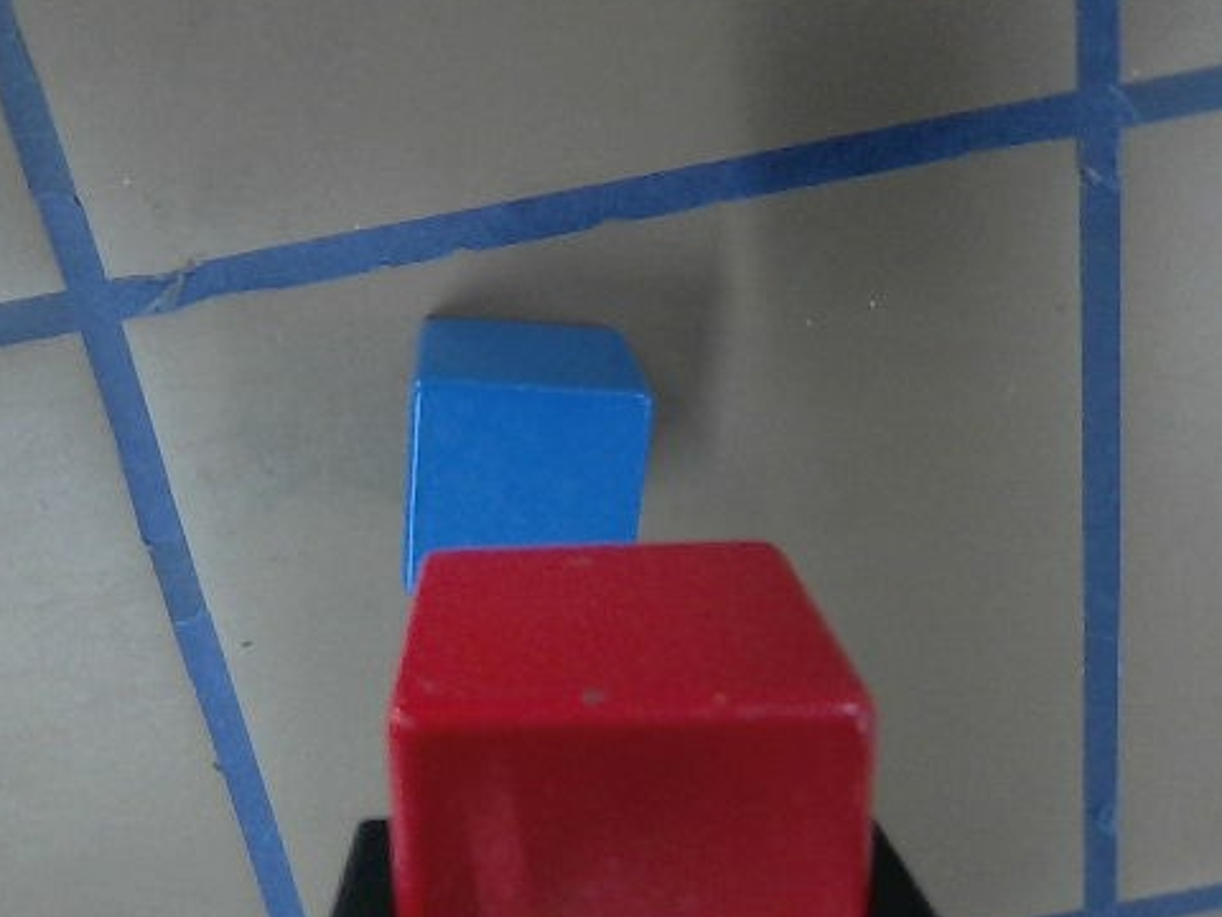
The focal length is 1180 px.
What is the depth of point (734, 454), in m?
0.297
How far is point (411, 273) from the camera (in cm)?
27.7
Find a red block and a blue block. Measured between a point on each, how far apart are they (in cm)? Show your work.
Red block: pixel (632, 727), depth: about 12.3 cm
Blue block: pixel (530, 416), depth: about 23.9 cm
Offset in the image plane: about 3.7 cm
Depth offset = 23.9 - 12.3 = 11.6 cm
Straight-line distance = sqrt(offset in the image plane^2 + depth offset^2) = sqrt(3.7^2 + 11.6^2) = 12.2 cm
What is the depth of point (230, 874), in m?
0.336
